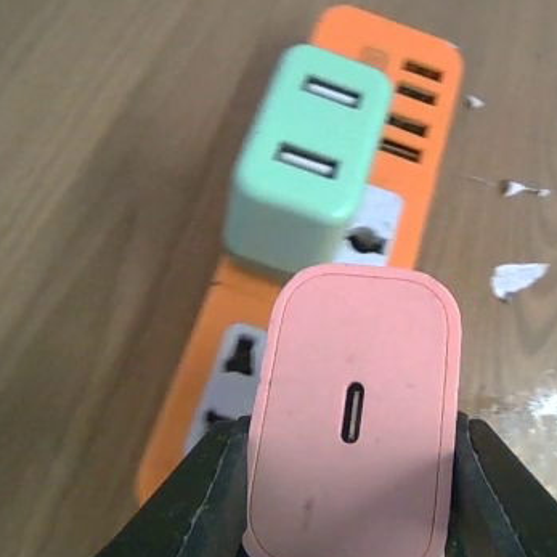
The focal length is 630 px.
**how far between the teal USB charger at column 307, row 154 and the orange power strip at column 421, row 63**
around 0.088 m

**Tell me if the teal USB charger would slide into a 0.036 m opening without touching the sides. (Y/N)**
Y

**Estimate the actual length of the teal USB charger.**
around 0.051 m

